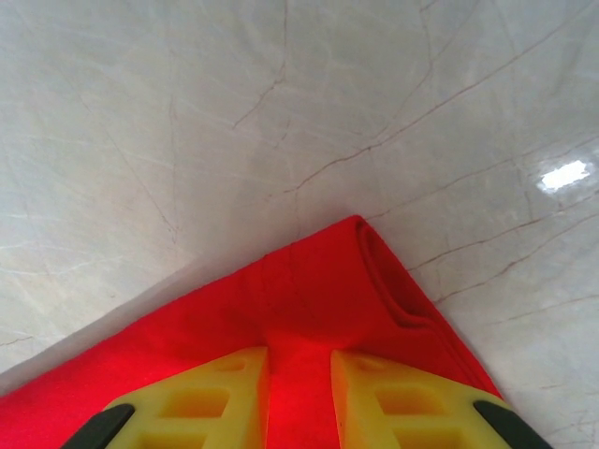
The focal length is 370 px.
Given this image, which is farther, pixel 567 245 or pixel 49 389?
pixel 49 389

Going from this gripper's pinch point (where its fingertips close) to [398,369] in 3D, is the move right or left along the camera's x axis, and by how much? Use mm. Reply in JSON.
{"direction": "right", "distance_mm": 20}

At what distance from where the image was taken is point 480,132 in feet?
0.19

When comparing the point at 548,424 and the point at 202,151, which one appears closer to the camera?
the point at 202,151

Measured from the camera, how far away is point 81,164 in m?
0.07

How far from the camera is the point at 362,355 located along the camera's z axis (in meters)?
0.08

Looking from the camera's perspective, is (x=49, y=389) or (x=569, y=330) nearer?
(x=569, y=330)

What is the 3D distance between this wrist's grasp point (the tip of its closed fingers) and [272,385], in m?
0.009

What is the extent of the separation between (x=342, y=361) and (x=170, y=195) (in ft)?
0.17

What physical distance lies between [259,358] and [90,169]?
5.4cm

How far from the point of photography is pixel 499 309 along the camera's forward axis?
7.6 cm

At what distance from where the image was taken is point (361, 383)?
0.07 metres

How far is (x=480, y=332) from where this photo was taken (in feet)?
0.26

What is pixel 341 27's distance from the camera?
0.05m

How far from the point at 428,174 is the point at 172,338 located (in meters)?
0.07

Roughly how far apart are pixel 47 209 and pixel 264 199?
0.171ft

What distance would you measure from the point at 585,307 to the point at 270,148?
0.07 meters

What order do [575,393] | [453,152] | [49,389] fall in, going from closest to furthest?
1. [453,152]
2. [575,393]
3. [49,389]

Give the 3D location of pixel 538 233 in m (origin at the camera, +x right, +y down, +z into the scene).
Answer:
(0.044, 0.001, 0.065)

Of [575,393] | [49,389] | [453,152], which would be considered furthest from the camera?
[49,389]

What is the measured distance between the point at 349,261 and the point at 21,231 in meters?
0.08

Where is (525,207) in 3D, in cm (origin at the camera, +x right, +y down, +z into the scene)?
(4.0, -0.3, 6.3)

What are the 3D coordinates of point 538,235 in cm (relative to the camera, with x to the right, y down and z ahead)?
(4.4, 0.2, 6.6)

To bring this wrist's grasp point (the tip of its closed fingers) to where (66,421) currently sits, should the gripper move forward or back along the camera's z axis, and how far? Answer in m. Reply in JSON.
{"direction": "forward", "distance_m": 0.020}

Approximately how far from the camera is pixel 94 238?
0.09m

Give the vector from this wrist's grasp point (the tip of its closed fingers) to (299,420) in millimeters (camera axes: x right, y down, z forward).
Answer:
(0, 18, 6)

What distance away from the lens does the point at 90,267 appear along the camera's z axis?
0.09 meters
